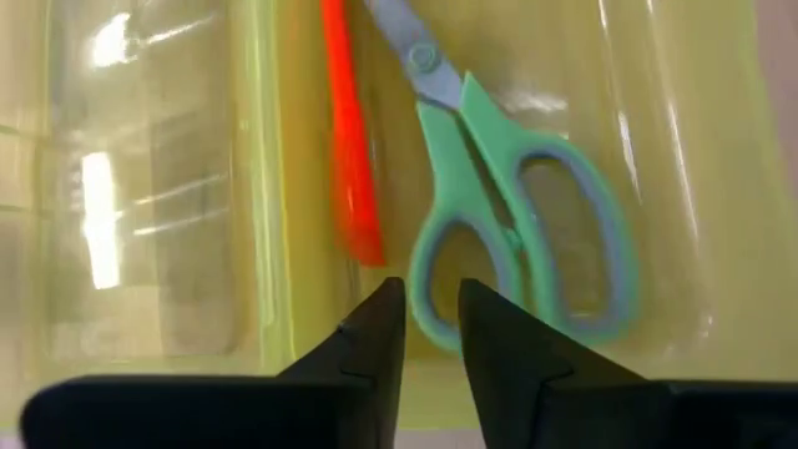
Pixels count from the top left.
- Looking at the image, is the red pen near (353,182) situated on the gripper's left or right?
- Left
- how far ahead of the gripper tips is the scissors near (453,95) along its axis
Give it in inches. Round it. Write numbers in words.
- Three inches
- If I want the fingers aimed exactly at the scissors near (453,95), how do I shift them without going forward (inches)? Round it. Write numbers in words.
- Zero inches right, two inches up
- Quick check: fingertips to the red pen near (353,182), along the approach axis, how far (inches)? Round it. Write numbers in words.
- Two inches
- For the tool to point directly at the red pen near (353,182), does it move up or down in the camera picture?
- Up
